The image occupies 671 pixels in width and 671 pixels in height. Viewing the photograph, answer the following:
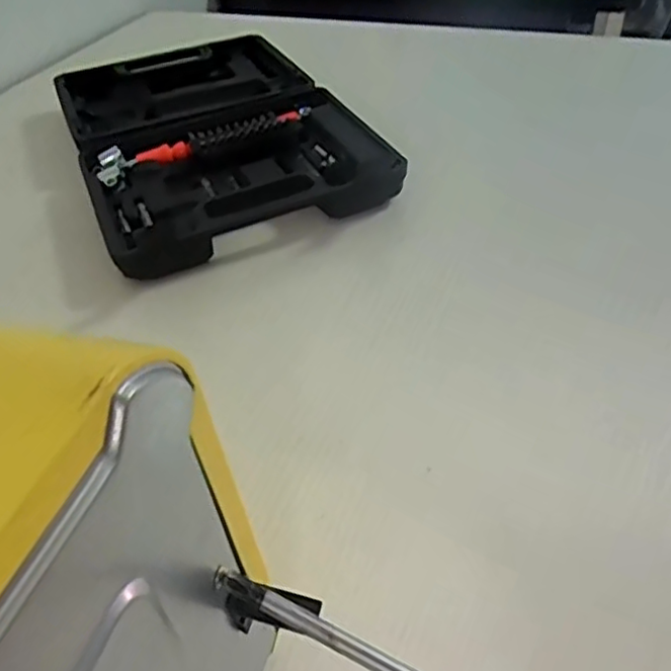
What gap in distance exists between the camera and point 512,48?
28.72 inches

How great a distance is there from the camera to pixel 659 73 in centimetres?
69.9

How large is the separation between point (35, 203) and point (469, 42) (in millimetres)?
486

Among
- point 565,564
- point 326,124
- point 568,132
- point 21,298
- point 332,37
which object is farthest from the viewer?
point 568,132

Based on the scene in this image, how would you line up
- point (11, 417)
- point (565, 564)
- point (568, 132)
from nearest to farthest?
point (11, 417), point (565, 564), point (568, 132)

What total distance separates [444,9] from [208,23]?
0.323 meters

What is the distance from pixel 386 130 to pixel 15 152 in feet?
1.569

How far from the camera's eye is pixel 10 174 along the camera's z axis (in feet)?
1.880

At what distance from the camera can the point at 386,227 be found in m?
0.473

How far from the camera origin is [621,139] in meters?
0.874

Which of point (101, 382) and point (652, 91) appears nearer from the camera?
point (101, 382)

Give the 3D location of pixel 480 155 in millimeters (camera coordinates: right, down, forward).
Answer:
(200, -249, 899)

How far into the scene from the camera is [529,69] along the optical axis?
30.48 inches

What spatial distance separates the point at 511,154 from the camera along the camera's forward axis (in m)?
0.950

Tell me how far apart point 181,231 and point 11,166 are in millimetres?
264

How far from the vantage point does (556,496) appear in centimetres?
75.5

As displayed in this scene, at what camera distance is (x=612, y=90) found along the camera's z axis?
0.773 meters

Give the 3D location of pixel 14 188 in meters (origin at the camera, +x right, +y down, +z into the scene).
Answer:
(-0.273, -0.125, 0.554)

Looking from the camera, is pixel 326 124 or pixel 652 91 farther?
pixel 652 91

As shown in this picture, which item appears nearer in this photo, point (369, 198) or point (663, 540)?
point (369, 198)

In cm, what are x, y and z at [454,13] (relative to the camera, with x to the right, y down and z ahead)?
(15.5, -41.7, 84.2)

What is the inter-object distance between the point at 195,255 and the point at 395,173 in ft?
0.491

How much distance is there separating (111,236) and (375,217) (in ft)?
0.594
